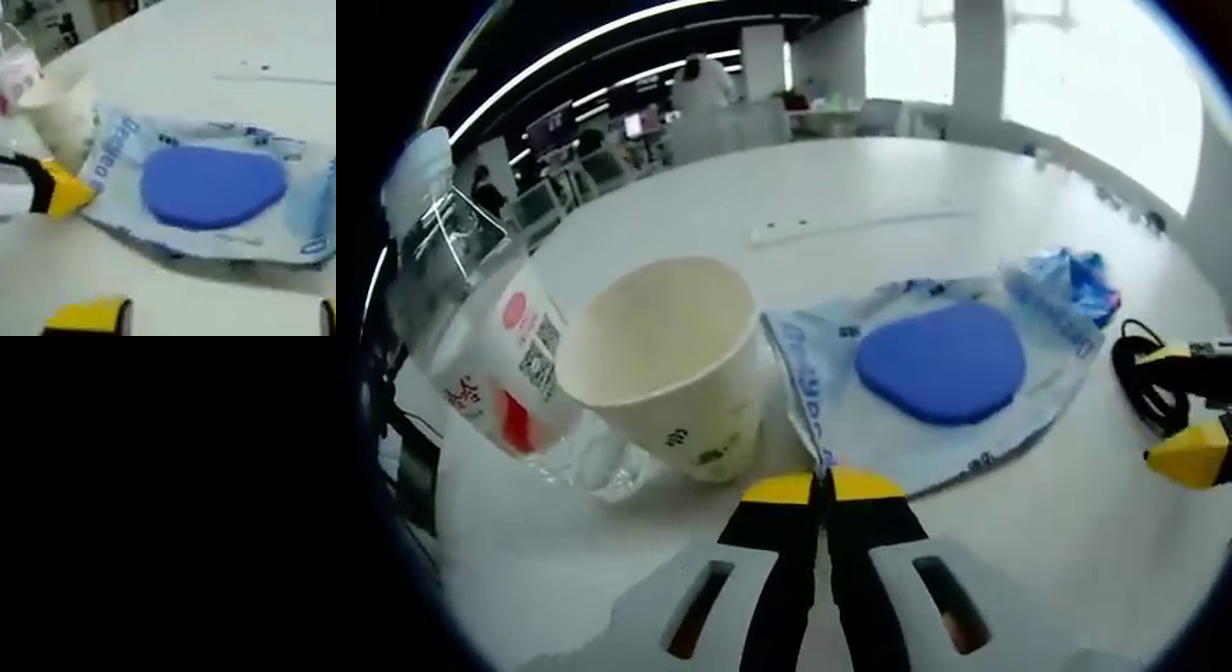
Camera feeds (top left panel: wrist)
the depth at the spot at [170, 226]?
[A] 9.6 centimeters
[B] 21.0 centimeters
B
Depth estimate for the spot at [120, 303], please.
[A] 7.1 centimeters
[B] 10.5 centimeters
B
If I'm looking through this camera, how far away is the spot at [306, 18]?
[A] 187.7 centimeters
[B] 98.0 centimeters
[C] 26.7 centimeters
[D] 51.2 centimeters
D
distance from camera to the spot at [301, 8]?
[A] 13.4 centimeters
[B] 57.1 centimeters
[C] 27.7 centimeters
B
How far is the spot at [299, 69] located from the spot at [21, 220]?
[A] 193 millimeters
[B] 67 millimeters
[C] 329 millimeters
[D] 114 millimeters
C
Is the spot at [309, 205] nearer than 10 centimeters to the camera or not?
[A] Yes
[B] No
B
